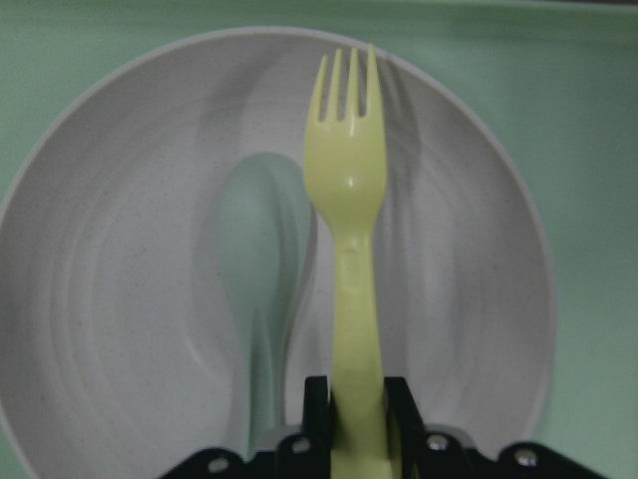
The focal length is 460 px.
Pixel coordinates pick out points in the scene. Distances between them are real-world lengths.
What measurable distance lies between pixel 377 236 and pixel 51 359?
0.448ft

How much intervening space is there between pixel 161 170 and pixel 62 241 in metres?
0.047

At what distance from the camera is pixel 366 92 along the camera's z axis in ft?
0.545

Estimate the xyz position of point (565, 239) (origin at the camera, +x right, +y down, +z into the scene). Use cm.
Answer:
(9.8, 0.0, 18.5)

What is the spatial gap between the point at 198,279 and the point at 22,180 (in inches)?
2.85

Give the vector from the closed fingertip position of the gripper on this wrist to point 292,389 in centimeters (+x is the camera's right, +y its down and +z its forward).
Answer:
(-2.3, 0.1, 2.4)

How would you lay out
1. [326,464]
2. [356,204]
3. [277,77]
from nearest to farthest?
[326,464]
[356,204]
[277,77]

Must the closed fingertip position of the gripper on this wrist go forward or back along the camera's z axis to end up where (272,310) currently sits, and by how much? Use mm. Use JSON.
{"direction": "forward", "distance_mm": 19}

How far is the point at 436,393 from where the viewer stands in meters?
0.184

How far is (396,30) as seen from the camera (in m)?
0.187

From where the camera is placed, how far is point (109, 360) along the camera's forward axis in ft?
0.607

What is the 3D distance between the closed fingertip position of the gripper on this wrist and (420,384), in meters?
0.036

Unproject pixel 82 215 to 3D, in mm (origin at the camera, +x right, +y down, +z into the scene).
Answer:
(-93, -10, 181)

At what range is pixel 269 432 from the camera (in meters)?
0.128

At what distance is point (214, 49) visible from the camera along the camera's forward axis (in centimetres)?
16.7

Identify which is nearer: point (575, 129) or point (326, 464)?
point (326, 464)

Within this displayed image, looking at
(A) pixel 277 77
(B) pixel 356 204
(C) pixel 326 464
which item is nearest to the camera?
(C) pixel 326 464

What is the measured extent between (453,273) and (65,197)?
15.3cm

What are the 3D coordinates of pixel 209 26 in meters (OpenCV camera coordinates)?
(-0.045, -0.087, 0.188)

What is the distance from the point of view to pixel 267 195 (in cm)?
17.7

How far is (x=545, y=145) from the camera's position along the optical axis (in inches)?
7.33

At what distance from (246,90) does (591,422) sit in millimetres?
190

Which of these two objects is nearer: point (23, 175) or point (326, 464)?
point (326, 464)

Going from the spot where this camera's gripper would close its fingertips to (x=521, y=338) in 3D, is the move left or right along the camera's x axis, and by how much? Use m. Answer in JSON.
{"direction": "right", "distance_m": 0.066}

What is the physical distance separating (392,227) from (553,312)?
7.0 centimetres

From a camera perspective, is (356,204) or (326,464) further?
(356,204)

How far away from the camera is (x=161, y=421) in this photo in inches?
7.31
